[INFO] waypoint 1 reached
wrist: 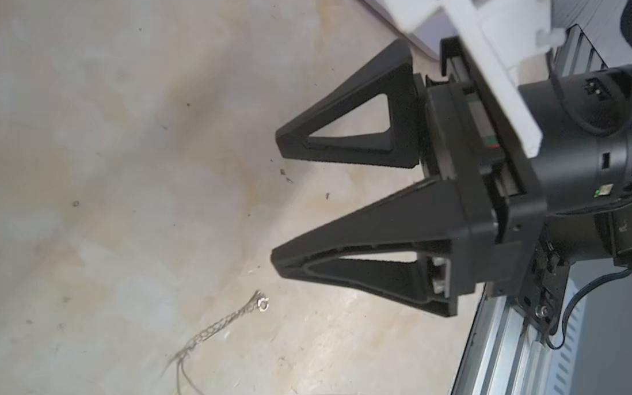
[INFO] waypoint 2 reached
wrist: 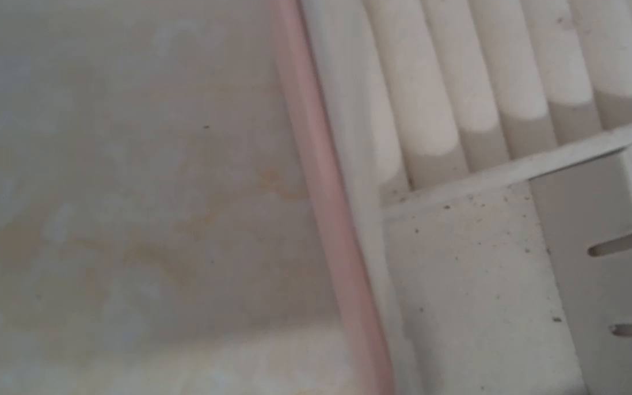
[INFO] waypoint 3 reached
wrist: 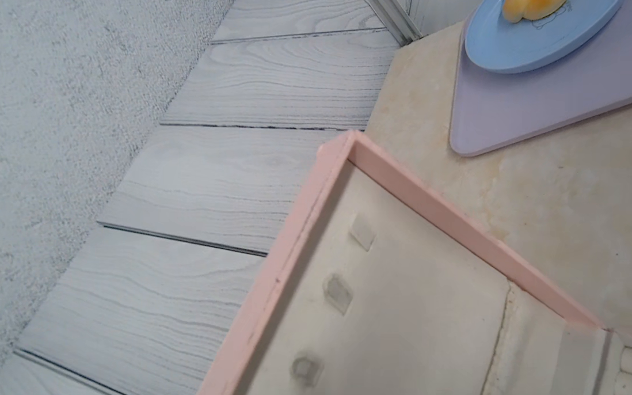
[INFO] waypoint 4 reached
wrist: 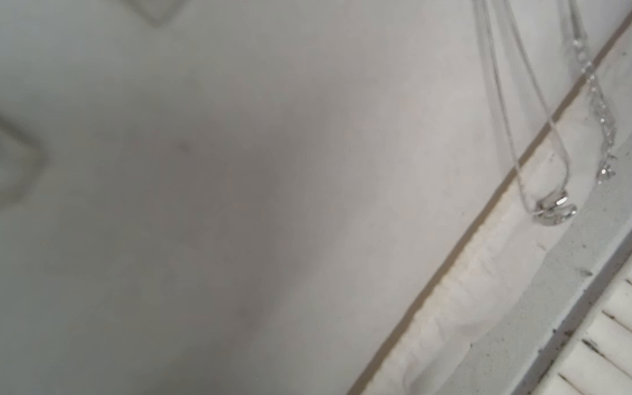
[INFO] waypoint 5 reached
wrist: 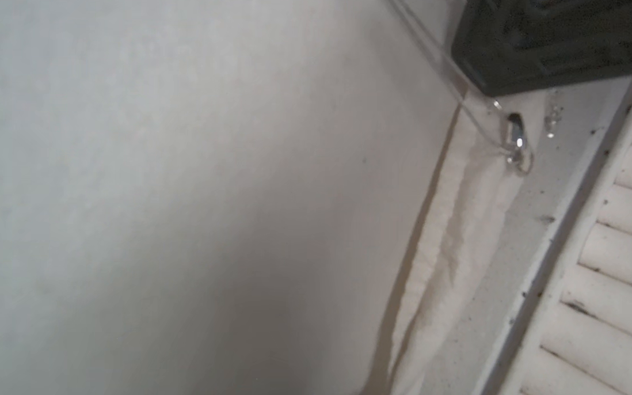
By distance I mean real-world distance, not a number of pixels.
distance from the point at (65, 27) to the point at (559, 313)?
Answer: about 0.182 metres
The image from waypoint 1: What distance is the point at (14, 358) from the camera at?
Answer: about 0.198 metres
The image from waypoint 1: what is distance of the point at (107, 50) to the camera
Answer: about 0.239 metres
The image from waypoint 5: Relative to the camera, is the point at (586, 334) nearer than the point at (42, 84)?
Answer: nope
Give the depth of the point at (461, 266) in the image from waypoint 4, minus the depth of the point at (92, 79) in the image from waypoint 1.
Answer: -0.115 metres
